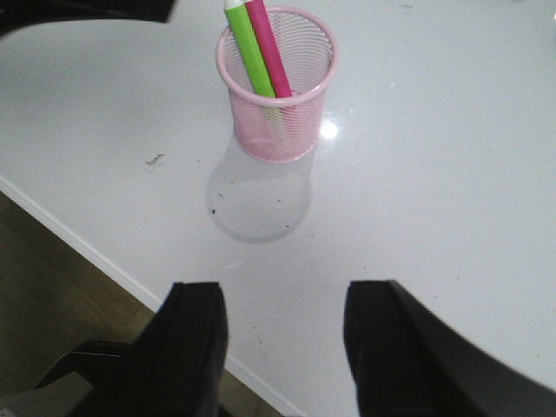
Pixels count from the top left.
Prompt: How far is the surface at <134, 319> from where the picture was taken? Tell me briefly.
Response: Roughly 1.086 m from the viewpoint.

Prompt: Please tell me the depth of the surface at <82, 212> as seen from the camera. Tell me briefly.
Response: Estimated at 0.372 m.

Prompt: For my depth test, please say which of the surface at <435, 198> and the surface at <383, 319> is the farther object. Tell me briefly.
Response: The surface at <435, 198> lies farther out.

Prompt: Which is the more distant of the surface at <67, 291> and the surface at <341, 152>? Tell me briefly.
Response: The surface at <67, 291>, I'd say.

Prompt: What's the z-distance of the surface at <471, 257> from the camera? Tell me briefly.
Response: About 0.356 m from the camera.

